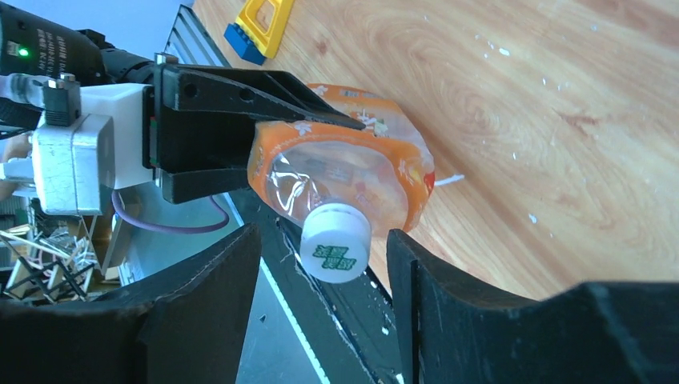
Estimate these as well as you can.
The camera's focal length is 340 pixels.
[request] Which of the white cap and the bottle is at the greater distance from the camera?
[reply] The bottle.
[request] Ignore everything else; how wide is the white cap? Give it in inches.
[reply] 1.1 in.
